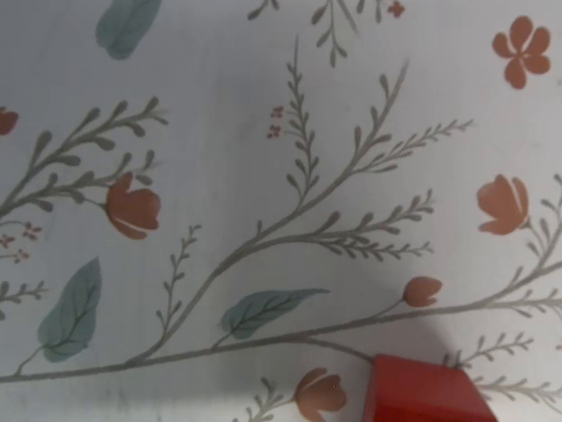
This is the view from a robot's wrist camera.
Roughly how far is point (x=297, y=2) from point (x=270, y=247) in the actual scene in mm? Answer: 64
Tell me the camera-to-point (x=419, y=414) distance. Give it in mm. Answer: 76
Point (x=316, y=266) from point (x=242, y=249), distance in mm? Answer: 22
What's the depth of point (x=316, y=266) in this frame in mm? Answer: 111
